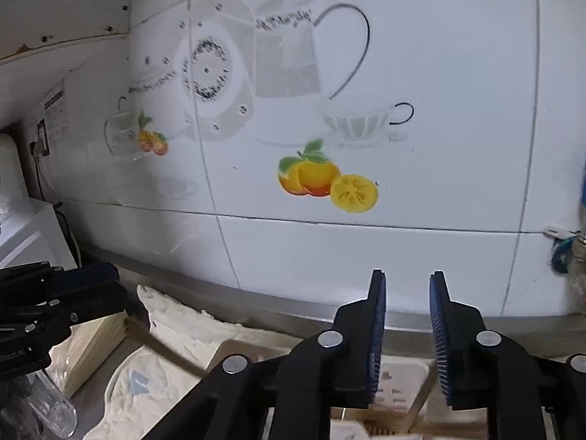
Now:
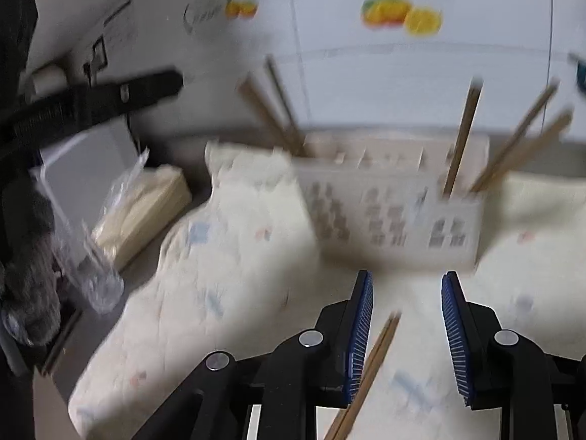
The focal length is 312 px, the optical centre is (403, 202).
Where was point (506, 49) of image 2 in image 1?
[463, 229]
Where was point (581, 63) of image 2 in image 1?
[559, 237]
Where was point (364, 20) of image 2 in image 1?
[282, 184]
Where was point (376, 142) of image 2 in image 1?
hidden
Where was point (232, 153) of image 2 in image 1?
[162, 303]
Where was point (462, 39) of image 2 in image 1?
[406, 217]
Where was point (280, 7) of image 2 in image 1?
[190, 151]
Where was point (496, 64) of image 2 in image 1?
[449, 246]
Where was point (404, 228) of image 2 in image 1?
out of view
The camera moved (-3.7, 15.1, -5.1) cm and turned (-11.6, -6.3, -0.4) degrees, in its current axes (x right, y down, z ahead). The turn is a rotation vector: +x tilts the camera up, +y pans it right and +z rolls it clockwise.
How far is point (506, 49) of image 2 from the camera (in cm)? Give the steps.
Same point in image 1: (463, 229)
Lens distortion: too large to triangulate
Depth ≈ 32.6 cm
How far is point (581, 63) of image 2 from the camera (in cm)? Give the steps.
Same point in image 1: (559, 237)
Lens distortion: too large to triangulate
Depth ≈ 30.6 cm
